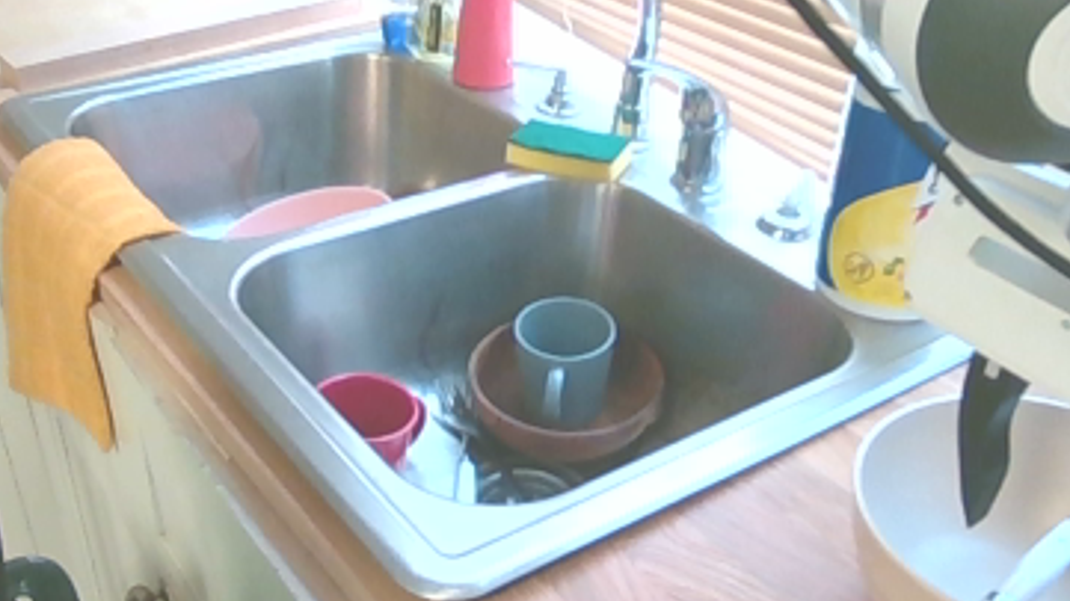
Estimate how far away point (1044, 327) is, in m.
0.464
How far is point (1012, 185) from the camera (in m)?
0.458
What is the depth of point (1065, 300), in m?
0.455
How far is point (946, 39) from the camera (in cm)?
32.6
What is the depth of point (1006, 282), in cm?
47.2
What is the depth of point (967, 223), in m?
0.477
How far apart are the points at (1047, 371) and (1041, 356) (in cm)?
0.6
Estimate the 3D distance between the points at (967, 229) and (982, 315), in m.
0.037
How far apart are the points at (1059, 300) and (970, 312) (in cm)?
4.0
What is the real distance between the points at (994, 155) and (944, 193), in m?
0.138
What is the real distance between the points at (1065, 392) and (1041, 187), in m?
0.082
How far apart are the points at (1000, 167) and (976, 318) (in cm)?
6.3
